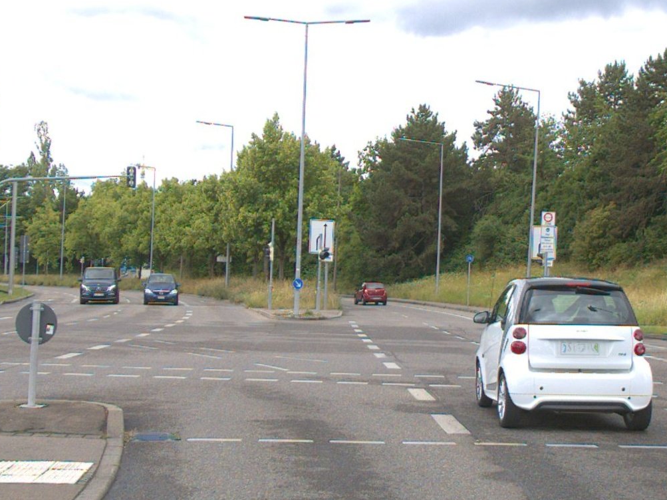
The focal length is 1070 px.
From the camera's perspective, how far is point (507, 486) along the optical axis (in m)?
7.98

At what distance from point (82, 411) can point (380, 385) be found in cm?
572

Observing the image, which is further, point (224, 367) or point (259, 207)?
point (259, 207)

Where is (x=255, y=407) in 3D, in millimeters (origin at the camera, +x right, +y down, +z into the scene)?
(-899, 1740, 12359)

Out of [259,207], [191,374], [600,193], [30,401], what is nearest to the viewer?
[30,401]

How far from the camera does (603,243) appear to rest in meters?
71.1

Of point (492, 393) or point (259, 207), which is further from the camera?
point (259, 207)

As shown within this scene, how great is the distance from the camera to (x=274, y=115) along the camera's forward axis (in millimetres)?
63616

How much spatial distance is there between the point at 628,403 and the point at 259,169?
5301 cm

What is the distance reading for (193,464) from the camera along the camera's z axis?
874 centimetres

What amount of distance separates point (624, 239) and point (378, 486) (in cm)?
6663

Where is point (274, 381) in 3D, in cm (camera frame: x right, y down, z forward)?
(-88, 188, 1607)

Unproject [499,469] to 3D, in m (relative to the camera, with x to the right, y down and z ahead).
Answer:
(1.35, 1.71, 8.72)

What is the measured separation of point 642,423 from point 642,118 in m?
62.6

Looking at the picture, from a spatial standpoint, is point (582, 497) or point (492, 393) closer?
point (582, 497)

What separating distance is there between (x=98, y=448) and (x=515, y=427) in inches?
165

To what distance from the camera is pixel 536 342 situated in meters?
10.8

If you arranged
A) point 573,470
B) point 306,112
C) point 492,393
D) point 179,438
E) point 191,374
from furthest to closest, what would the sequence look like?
point 306,112 > point 191,374 > point 492,393 > point 179,438 > point 573,470

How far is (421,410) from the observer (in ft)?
41.9

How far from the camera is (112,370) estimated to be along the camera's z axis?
17495 millimetres

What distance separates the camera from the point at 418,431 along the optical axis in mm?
10807

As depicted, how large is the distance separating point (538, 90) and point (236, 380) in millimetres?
43226

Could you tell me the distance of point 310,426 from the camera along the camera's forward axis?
434 inches
